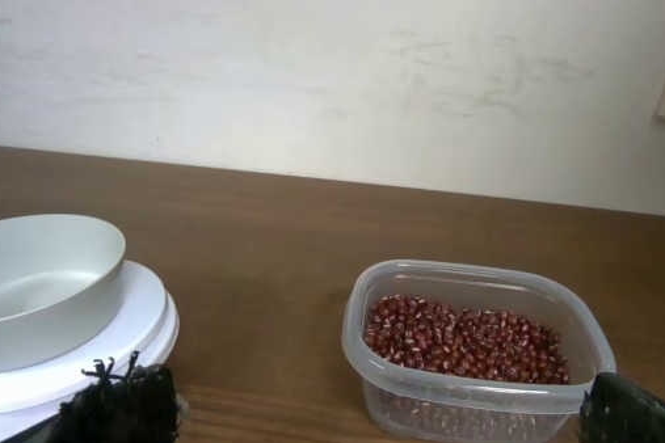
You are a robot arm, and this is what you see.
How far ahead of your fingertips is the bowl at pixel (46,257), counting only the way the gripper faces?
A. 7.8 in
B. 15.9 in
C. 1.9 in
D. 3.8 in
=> A
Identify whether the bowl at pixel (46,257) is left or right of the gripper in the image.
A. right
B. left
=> B
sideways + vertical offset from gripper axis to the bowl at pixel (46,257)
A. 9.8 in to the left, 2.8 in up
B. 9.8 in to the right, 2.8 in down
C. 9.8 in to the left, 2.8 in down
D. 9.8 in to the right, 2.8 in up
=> C
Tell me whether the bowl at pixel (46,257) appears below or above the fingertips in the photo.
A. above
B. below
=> A
